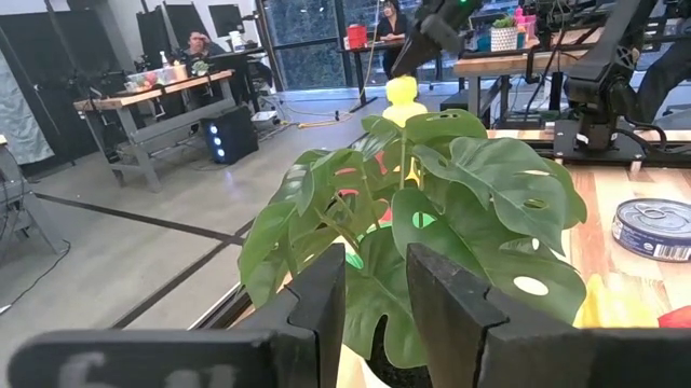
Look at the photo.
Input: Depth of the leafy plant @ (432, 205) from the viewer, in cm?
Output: approx. 15.7 cm
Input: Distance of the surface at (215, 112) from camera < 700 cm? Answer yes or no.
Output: yes
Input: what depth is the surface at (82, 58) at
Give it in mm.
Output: approx. 3701 mm
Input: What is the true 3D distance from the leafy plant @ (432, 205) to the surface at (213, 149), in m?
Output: approx. 3.641 m
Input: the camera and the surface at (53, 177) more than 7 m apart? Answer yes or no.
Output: no
